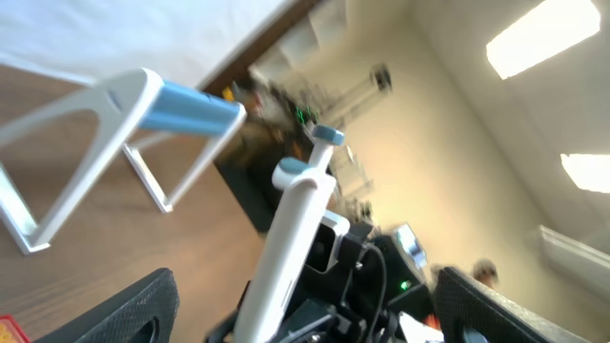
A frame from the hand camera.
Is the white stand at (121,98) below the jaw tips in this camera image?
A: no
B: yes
A
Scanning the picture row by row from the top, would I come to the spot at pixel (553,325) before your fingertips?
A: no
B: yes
A
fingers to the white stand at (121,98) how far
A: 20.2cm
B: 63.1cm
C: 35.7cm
C
